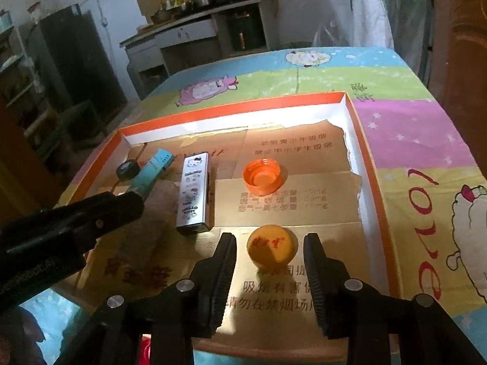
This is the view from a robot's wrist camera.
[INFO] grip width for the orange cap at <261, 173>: 3.0 cm
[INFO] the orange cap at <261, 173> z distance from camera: 19.3 cm
